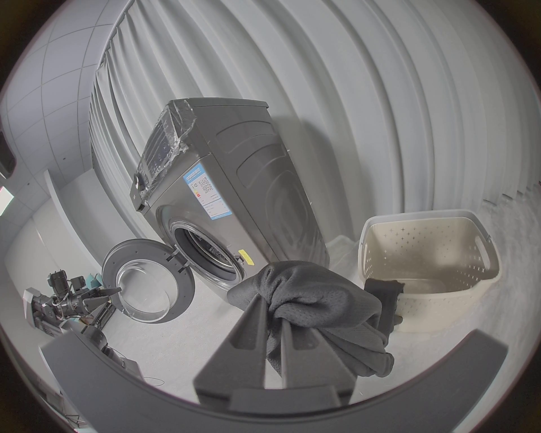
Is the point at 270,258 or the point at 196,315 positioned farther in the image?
the point at 196,315

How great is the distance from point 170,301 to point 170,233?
359mm

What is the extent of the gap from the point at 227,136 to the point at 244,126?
8.7 cm

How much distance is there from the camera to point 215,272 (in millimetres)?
609

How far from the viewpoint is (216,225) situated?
1.043 feet

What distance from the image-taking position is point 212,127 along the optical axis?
245 millimetres

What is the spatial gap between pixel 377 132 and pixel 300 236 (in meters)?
0.538

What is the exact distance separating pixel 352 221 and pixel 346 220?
4.0 cm

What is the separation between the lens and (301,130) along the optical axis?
0.630 metres

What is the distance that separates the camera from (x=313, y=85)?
0.445 m

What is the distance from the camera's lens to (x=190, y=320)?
821 millimetres

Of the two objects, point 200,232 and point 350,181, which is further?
point 350,181

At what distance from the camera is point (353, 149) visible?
23.28 inches

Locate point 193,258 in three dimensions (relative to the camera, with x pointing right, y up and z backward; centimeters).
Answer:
(-34.7, -19.3, -59.2)

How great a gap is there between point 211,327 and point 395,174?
4.214ft

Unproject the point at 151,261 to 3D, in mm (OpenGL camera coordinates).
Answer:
(-520, -199, -510)

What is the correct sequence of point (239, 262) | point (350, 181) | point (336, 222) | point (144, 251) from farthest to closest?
1. point (336, 222)
2. point (350, 181)
3. point (144, 251)
4. point (239, 262)

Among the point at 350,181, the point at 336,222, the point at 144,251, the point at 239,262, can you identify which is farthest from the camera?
the point at 336,222

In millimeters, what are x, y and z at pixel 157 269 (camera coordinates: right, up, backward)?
(-506, -239, -525)

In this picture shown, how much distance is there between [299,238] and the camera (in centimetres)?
47.8

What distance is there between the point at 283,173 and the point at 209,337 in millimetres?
966

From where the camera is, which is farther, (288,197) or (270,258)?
(288,197)

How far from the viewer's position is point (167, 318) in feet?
1.772
